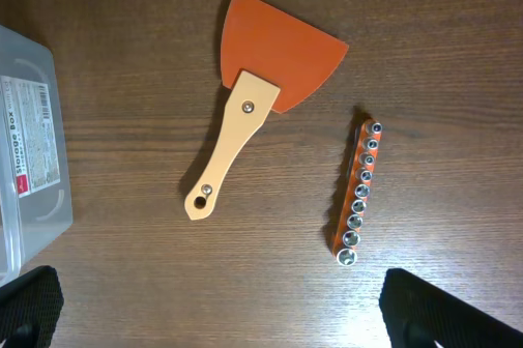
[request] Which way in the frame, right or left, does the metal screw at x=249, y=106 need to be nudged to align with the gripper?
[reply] left
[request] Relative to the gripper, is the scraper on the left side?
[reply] No
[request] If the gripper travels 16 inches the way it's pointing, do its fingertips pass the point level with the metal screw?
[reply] Yes
